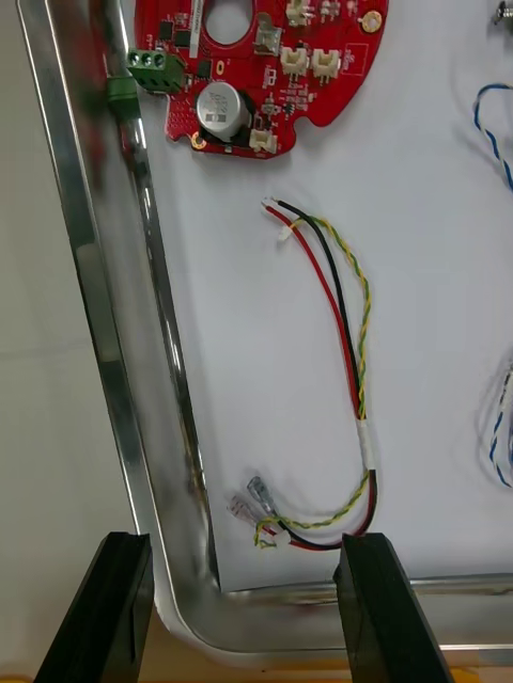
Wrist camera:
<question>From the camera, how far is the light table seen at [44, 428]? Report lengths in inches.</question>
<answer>~8.1 in</answer>
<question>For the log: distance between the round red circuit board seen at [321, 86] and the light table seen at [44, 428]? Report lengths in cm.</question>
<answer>~19.0 cm</answer>
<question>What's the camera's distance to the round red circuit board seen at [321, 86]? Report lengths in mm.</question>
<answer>~143 mm</answer>
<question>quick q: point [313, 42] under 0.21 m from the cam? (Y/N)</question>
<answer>Y</answer>
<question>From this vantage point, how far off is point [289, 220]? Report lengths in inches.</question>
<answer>~6.6 in</answer>
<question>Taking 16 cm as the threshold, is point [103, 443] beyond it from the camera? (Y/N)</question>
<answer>Y</answer>
